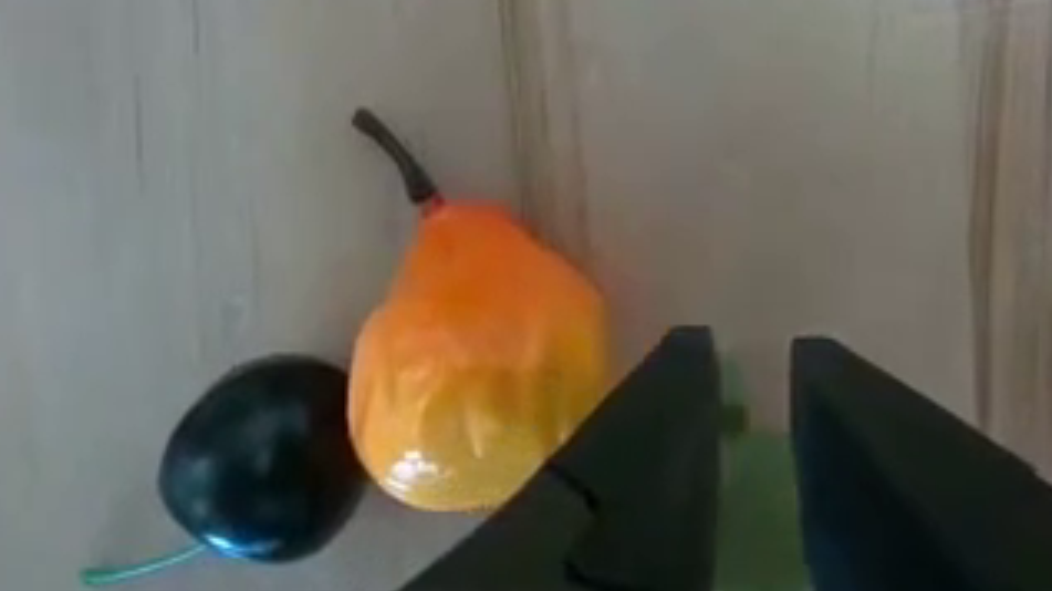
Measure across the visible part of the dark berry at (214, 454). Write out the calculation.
Actual span: about 2.0 cm
Edge pixels: (206, 391), (227, 556)
Span in pixels = sqrt((227 - 206)^2 + (556 - 391)^2) = 166 px
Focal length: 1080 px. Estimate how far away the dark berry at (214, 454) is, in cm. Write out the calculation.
Depth = focal length * actual span / span in pixels = 1080 * 2.0 / 166 = 13.0 cm
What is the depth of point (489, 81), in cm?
13.8
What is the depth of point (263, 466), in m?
0.126
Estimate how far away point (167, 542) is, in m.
0.150
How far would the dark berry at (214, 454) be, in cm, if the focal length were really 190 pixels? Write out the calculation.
Depth = focal length * actual span / span in pixels = 190 * 2.0 / 166 = 2.3 cm
